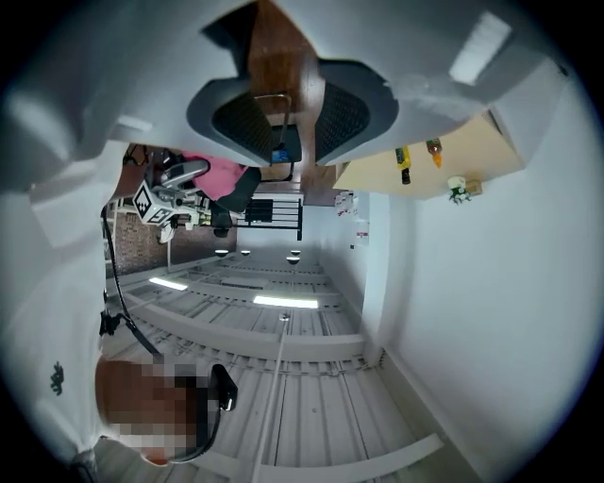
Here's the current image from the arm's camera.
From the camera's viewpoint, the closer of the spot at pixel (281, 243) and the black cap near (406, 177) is the black cap near (406, 177).
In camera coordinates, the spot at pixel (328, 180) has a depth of 2.86 m.
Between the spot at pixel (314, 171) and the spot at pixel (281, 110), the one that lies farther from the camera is the spot at pixel (314, 171).
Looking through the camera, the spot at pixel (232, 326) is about 2.46 m away.
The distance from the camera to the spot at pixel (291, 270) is 4.93 m.
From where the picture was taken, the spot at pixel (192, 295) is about 3.57 m away.
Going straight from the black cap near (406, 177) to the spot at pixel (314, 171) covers 2.26 m.
